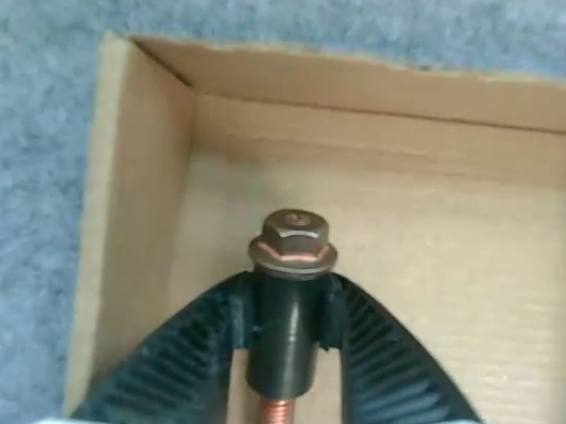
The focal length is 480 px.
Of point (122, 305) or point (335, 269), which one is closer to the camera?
point (122, 305)

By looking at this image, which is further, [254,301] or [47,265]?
[47,265]

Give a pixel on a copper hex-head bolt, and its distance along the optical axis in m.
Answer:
(292, 241), 0.111 m

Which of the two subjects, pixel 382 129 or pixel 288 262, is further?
pixel 382 129

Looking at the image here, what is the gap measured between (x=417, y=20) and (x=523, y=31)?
0.108 feet

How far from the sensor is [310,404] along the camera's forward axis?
149 mm

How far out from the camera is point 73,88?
14.9 cm

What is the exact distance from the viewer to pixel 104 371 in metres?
0.10

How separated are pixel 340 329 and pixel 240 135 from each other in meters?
0.07

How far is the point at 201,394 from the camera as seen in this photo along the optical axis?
8.6 centimetres

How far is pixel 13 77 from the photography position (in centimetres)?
14.9

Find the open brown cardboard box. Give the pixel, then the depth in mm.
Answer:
(140, 219), 112 mm

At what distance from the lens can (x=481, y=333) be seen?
0.478 ft

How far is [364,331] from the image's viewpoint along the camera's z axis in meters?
0.10

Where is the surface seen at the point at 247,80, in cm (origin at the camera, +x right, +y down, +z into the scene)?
(-0.9, -3.3, 12.0)

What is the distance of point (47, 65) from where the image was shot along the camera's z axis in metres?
0.15

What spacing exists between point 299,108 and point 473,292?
3.02 inches

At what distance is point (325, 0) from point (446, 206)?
2.88 inches

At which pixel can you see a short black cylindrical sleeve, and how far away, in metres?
(285, 342), 0.117 metres

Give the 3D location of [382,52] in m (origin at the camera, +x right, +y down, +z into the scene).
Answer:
(0.031, -0.049, 0.145)
